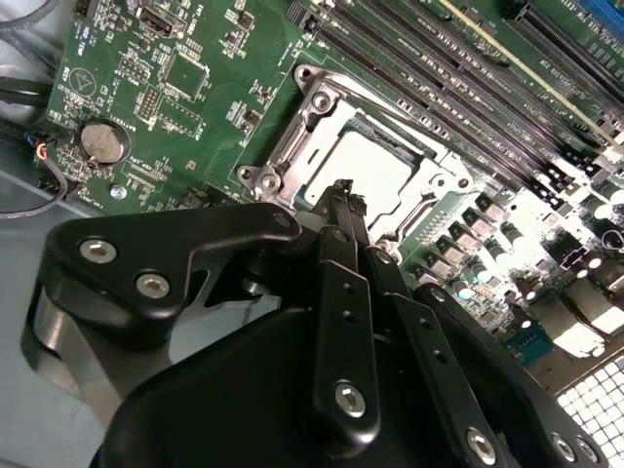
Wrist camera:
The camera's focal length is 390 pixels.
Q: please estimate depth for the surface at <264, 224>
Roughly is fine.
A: ~107 mm
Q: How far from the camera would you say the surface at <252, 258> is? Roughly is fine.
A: ~106 mm
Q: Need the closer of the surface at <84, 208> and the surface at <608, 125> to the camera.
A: The surface at <608, 125>
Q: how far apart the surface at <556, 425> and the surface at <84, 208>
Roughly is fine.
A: ~221 mm
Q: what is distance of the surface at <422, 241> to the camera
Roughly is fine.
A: ~212 mm
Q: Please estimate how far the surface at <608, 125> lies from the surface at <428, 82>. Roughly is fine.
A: ~88 mm
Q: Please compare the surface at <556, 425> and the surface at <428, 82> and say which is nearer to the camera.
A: The surface at <556, 425>
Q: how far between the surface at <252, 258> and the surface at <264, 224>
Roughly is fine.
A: ~10 mm
